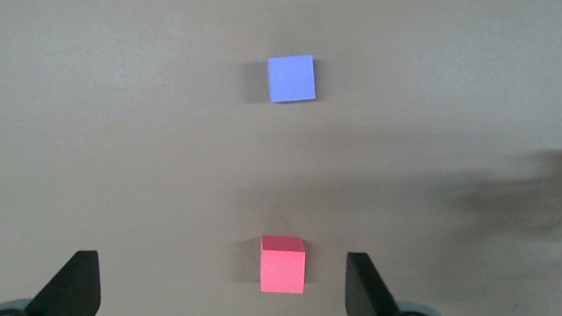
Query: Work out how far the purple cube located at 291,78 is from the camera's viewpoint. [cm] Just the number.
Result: 57.8
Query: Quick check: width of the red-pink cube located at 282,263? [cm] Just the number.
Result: 6.3
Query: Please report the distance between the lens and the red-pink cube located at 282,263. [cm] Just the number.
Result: 59.8
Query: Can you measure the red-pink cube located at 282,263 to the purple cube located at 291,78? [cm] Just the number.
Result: 26.3
